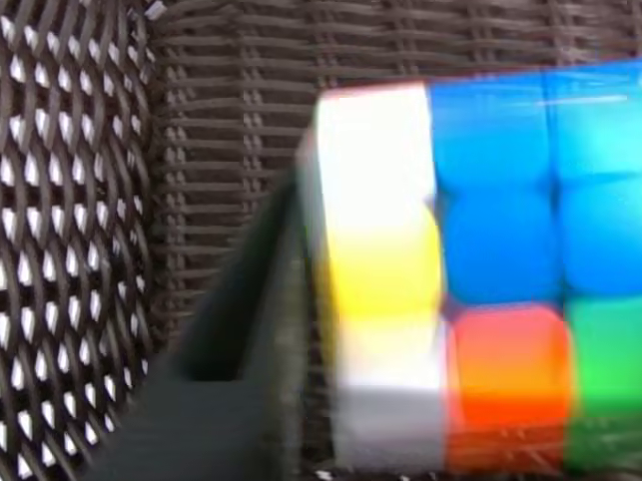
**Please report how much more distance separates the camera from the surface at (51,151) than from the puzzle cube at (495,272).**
Estimated 2.3 inches.

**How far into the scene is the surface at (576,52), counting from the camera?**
Approximately 6.1 inches.

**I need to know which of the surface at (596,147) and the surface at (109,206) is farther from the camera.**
The surface at (109,206) lies farther out.

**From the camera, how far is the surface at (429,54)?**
That's 6.5 inches.

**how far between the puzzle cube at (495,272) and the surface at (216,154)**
Just about 4.0 inches.

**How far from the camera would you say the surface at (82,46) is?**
Roughly 6.5 inches from the viewpoint.

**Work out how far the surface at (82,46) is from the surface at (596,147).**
~5.0 inches

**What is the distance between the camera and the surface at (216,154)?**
I'd say 7.1 inches.

